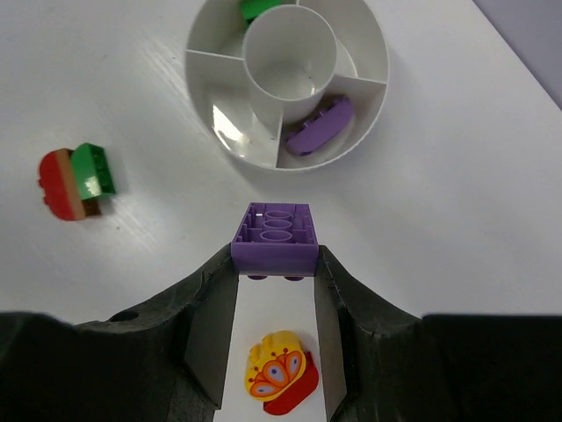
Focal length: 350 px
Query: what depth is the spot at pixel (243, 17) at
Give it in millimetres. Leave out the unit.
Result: 284
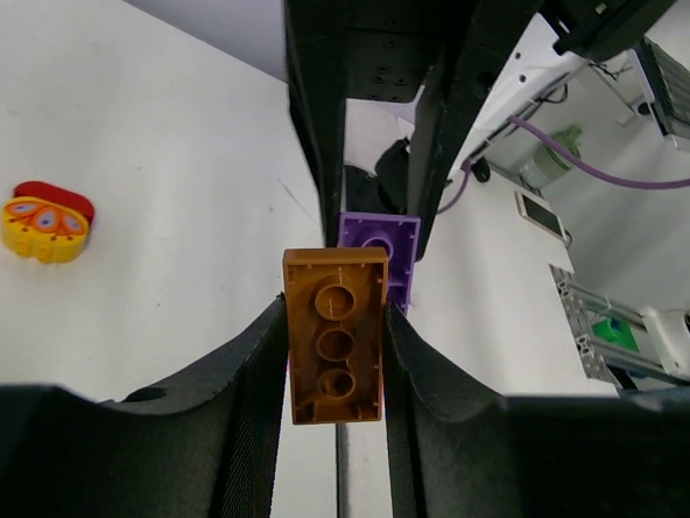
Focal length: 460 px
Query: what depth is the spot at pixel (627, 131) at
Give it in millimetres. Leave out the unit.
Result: 1051
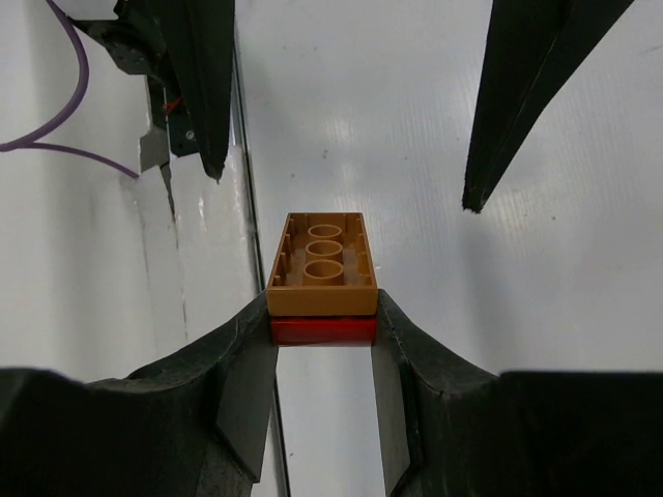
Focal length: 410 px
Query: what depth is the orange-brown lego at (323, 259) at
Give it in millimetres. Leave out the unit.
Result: 136
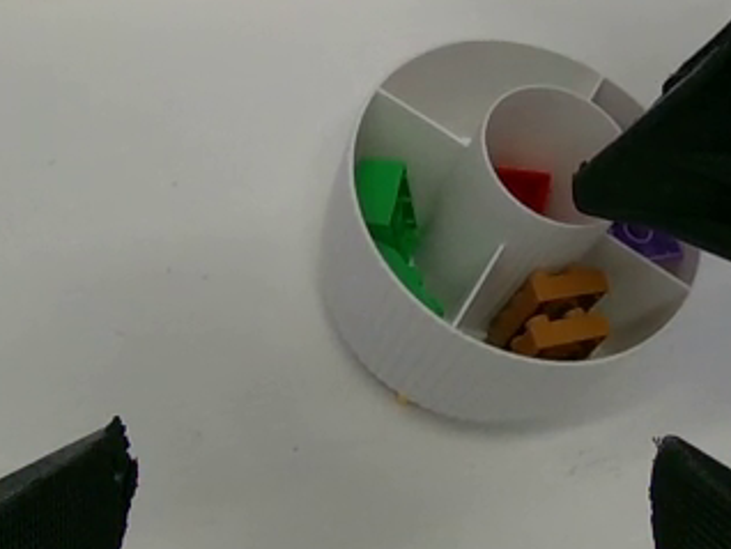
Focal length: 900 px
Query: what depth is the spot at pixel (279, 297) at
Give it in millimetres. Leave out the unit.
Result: 411
